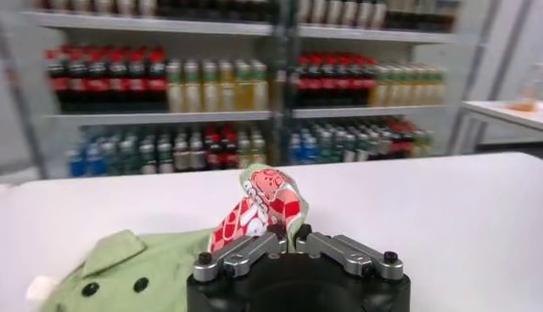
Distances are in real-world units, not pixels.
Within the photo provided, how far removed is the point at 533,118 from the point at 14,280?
5.161 ft

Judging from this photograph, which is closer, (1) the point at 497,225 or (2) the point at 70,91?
(1) the point at 497,225

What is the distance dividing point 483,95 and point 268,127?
211.3cm

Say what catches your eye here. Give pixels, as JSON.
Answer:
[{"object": "dotted green cloth", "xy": [128, 272]}]

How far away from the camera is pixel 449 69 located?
1.480 m

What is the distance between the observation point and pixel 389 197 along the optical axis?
0.515 meters

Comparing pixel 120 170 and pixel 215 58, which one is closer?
pixel 120 170

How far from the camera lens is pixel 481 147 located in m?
2.493

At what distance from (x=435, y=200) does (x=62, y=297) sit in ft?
1.886

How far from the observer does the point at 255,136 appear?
1.409 metres

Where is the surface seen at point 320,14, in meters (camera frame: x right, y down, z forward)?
(0.213, -0.638, 1.220)

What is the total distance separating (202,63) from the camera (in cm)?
124.1

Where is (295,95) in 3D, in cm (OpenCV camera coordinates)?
(11.1, -30.0, 129.1)

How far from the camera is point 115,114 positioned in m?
1.123

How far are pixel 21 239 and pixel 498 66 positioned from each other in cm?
301.6

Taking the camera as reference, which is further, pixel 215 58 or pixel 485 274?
pixel 215 58

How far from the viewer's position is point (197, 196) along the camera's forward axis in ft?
1.594

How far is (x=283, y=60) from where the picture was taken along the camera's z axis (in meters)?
1.128
